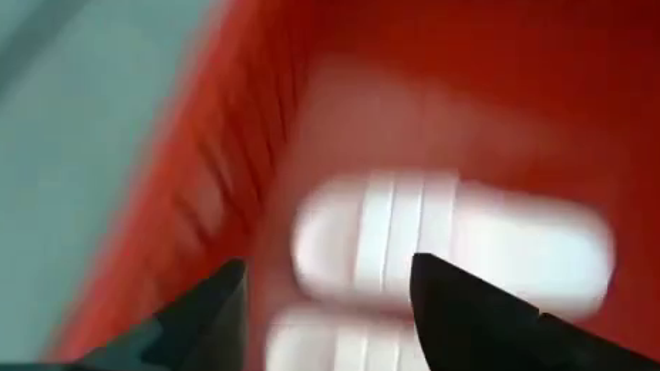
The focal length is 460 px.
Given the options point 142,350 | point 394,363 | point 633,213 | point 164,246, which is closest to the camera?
point 142,350

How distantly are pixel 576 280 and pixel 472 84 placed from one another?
0.658 ft

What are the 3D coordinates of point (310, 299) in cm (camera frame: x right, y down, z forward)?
(-1.6, 9.4, 37.7)

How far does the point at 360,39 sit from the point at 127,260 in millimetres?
354

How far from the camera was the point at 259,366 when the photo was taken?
0.358 m

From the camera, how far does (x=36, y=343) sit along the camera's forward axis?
0.380m

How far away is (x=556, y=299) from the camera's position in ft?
1.178

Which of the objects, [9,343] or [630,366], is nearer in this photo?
[630,366]

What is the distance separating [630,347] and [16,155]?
588 millimetres

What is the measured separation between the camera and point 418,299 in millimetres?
101

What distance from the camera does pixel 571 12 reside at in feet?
1.543

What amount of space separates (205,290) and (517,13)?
1.612 feet

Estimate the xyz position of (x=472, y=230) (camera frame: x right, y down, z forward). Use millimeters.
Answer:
(112, 36, 373)

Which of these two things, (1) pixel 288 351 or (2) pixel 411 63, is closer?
(1) pixel 288 351

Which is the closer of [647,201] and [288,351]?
[288,351]

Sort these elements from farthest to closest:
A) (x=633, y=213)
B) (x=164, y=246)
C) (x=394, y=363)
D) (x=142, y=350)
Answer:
(x=633, y=213)
(x=394, y=363)
(x=164, y=246)
(x=142, y=350)

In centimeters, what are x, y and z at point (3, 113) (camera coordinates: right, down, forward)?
(-35.4, -7.9, 46.9)

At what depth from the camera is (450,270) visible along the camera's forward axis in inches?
3.79

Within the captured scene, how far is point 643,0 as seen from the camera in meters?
0.446

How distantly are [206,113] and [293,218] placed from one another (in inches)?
7.60

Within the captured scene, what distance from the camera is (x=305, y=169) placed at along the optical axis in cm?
42.1

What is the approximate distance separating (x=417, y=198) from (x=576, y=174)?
159mm

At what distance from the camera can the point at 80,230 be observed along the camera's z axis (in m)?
0.419
